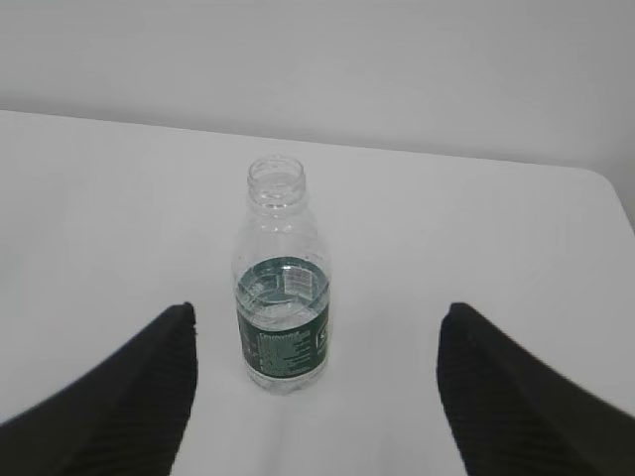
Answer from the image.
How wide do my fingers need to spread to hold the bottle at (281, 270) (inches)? 2 inches
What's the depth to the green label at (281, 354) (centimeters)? 30 centimeters
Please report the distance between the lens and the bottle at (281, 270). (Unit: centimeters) 27 centimeters
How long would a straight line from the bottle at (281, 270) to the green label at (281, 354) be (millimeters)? 65 millimeters
